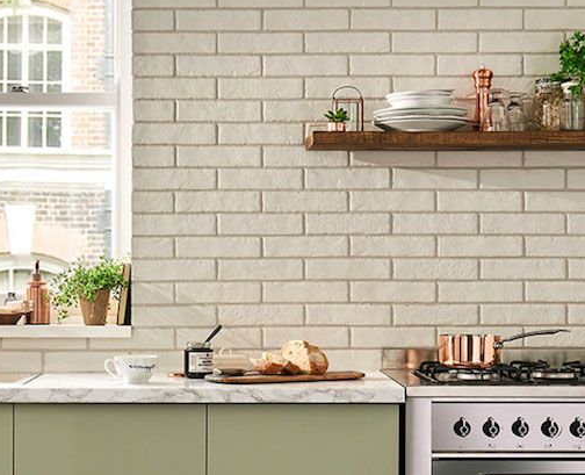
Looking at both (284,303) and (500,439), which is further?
(284,303)

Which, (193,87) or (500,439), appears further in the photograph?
(193,87)

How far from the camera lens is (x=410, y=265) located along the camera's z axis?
3218mm

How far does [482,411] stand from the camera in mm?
2640

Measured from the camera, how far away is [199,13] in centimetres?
320

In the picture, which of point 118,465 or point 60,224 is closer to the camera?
point 118,465

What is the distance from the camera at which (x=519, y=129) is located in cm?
313

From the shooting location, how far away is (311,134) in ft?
10.1

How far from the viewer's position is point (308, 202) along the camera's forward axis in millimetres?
3210

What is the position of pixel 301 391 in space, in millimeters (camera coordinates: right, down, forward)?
(23, 410, 2644)

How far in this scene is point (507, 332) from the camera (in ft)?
10.6

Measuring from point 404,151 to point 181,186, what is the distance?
2.40 ft

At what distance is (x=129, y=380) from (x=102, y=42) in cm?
129

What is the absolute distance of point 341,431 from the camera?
105 inches

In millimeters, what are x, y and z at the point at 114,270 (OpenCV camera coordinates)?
(-584, 107, 3241)

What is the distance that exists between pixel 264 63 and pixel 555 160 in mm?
995

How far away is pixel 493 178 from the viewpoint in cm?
323

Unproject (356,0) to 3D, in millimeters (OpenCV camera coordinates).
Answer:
(209, -769, 3214)

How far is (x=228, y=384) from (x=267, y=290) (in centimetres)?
54

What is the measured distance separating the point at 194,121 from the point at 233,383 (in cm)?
92

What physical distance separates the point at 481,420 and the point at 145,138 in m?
1.38
